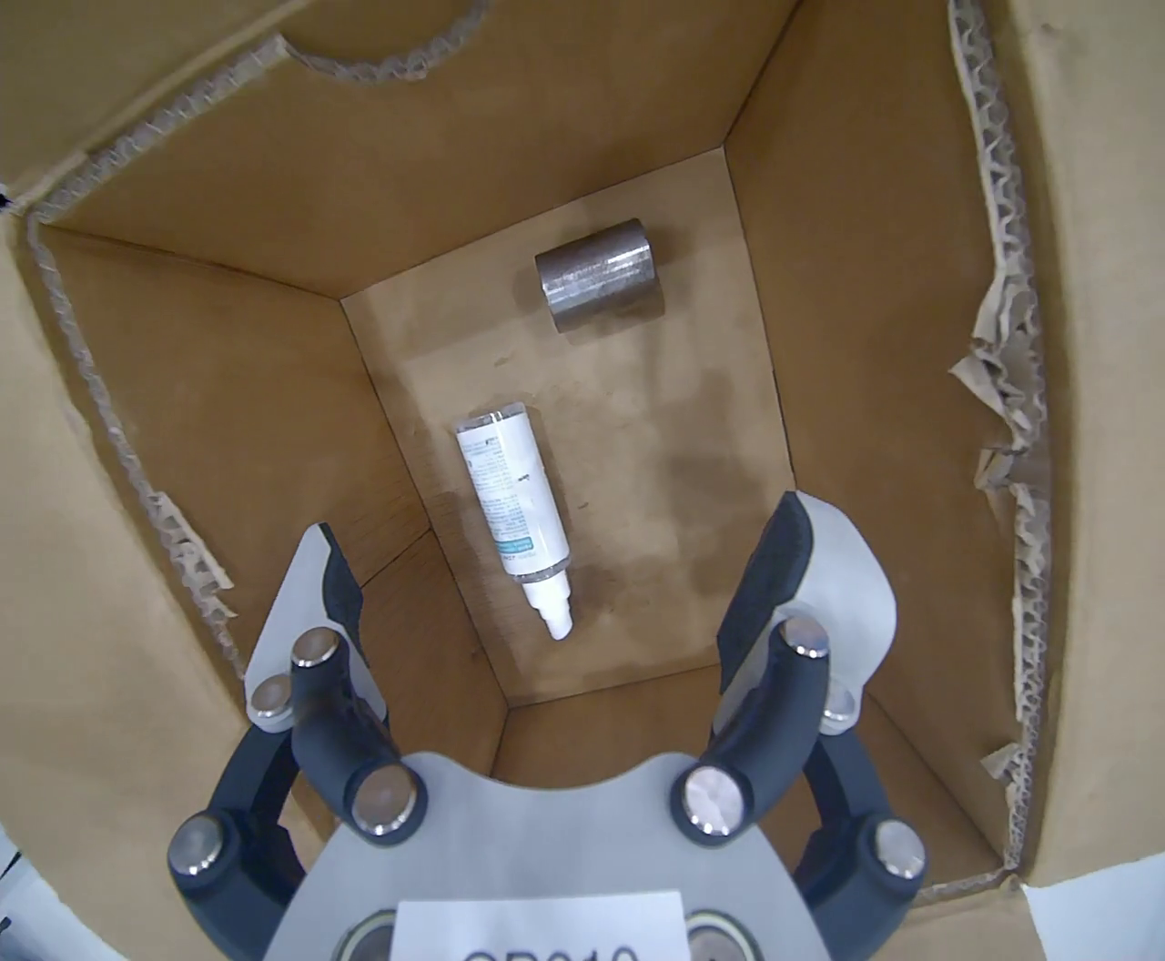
[request] How wide is the dull metal cylinder from the gripper's point of view? In mm, please. A rough figure will do. Don't use digits.
[reply] thirty-five millimetres
[request] How wide is the white spray bottle from the gripper's point of view? In mm, please. A rough figure will do. Don't use digits.
[reply] thirty-eight millimetres
[request] Longest side of the dull metal cylinder — how long? In mm, please. A rough figure will do. Don't use digits.
[reply] fifty-three millimetres
[request] How far off is the white spray bottle from whoever took this picture? In mm, please. A rough figure will do. Don't use digits.
[reply] two hundred thirty-two millimetres
[request] How much is the distance from the dull metal cylinder at pixel column 602, row 274 to the cardboard box at pixel column 227, row 384? In mm, please. A rough figure will do. Don't use digits.
[reply] one hundred fifty-eight millimetres
[request] From this vantage point, how far off is the cardboard box? In mm, please. A rough figure will do. Don't use digits.
[reply] one hundred fifty-nine millimetres
